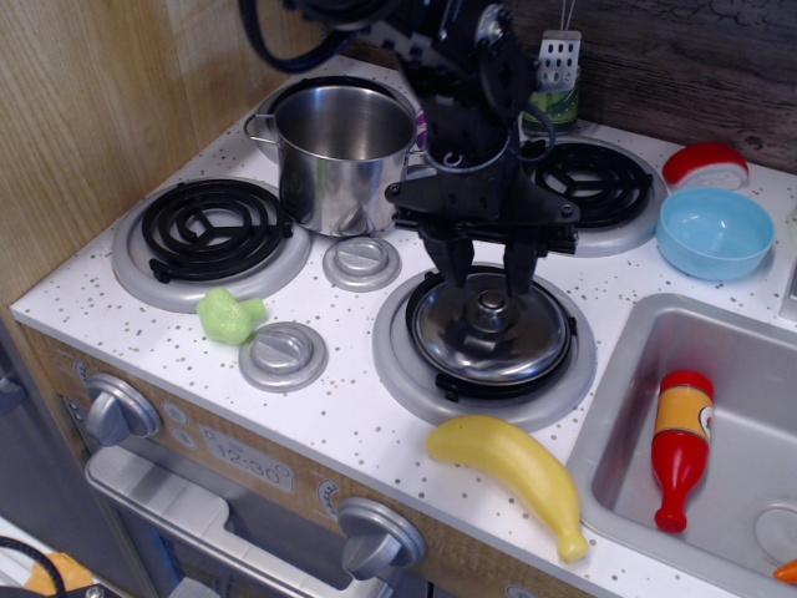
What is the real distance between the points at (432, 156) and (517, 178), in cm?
6.1
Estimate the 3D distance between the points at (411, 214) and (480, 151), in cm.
8.7
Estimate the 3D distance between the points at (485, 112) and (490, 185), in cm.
4.3
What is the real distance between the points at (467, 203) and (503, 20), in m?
0.10
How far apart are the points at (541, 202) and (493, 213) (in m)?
0.03
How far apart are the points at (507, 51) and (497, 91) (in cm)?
1.6
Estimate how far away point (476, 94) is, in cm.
32.1
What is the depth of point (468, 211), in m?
0.38
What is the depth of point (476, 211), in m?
0.38
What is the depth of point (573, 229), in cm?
38.6
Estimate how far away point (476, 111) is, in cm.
31.9
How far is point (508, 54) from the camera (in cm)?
30.8
